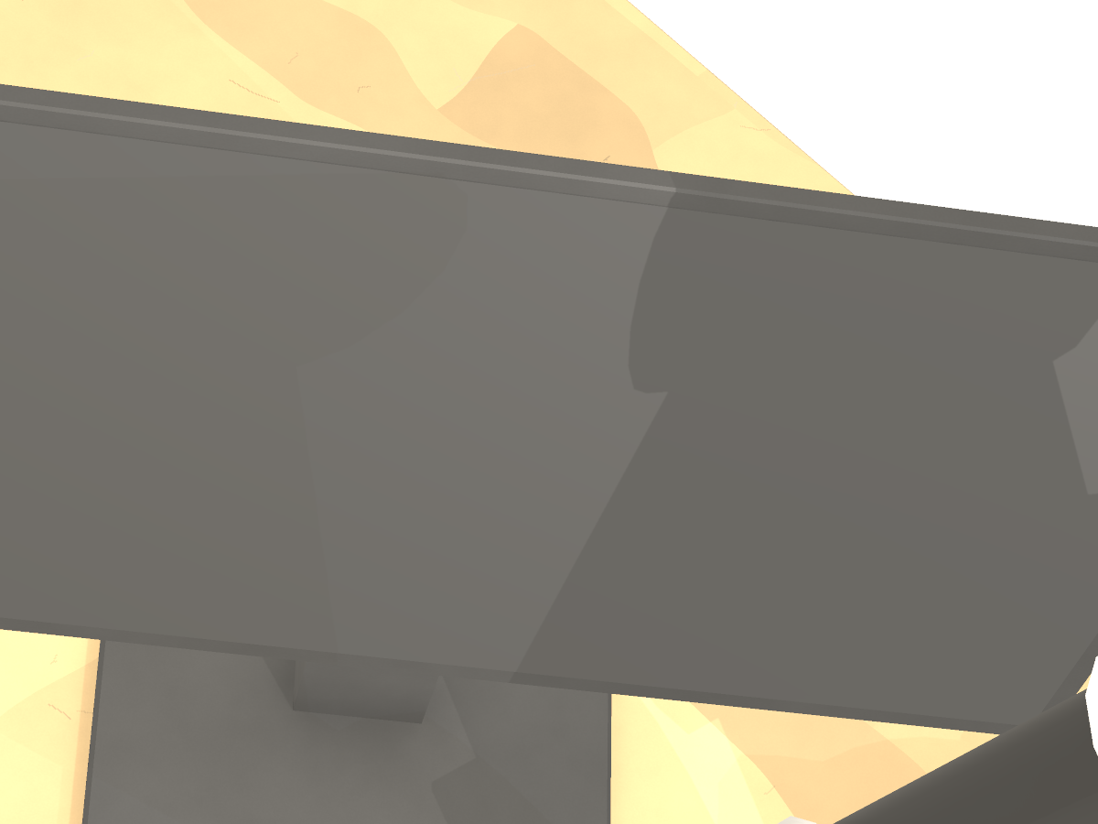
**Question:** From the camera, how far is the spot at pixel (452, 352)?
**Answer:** 114.8 centimetres

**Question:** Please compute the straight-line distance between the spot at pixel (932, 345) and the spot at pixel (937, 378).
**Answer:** 2.1 centimetres

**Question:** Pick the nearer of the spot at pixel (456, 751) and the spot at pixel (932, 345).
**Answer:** the spot at pixel (932, 345)

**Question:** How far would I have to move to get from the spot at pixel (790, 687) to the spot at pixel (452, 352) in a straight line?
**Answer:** 27.9 centimetres

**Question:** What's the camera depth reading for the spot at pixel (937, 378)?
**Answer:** 115.7 centimetres

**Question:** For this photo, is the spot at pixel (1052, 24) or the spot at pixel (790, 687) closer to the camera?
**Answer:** the spot at pixel (790, 687)

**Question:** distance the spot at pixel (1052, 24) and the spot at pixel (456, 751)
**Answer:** 148.7 centimetres

